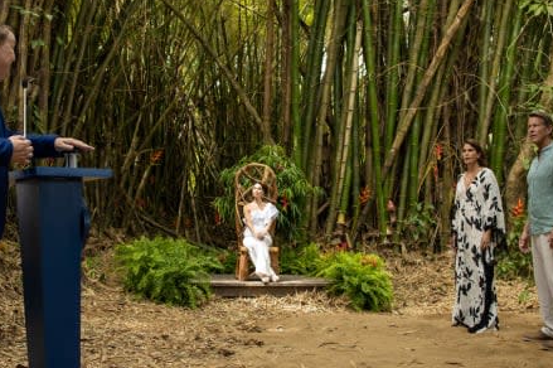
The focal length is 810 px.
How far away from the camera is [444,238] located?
6.30m

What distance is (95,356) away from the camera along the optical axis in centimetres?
342

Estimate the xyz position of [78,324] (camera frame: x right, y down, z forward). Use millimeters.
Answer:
(-625, 444, 2532)

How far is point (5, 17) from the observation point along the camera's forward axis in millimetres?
4735

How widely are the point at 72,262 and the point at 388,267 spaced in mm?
3906

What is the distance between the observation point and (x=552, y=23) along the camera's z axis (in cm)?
611

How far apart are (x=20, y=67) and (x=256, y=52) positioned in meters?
2.53

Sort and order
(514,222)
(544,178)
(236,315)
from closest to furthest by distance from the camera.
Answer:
1. (544,178)
2. (236,315)
3. (514,222)

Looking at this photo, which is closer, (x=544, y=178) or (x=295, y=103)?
(x=544, y=178)

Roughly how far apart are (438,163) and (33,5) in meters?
3.22

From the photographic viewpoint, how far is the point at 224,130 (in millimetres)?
7099

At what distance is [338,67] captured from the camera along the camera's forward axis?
256 inches

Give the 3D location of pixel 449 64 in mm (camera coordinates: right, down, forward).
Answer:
(1311, -904, 6260)

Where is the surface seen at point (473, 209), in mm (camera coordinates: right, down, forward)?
(1065, 141, 4452)

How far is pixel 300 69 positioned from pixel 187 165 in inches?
49.0

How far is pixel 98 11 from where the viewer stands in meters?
5.96

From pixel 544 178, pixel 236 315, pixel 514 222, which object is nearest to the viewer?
pixel 544 178

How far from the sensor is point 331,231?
6.36 meters

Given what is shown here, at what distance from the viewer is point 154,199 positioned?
6934 millimetres

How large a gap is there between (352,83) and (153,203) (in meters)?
2.00

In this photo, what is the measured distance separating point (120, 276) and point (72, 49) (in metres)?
1.61

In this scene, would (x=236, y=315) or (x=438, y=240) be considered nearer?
(x=236, y=315)

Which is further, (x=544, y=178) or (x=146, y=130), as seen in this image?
(x=146, y=130)
